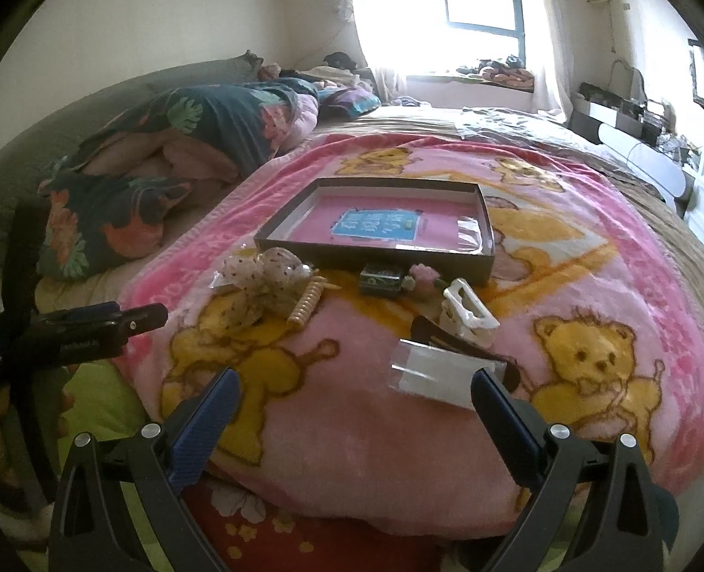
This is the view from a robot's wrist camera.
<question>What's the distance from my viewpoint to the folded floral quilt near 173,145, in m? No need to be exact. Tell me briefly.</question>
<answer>It's roughly 0.57 m from the lens.</answer>
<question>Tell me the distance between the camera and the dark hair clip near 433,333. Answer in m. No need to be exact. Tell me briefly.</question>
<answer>Close to 0.23 m.</answer>
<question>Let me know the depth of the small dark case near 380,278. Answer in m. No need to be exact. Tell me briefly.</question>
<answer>I'd say 0.29 m.</answer>
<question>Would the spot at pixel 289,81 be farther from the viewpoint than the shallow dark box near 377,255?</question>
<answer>yes</answer>
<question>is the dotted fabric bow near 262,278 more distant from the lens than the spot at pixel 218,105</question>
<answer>no</answer>
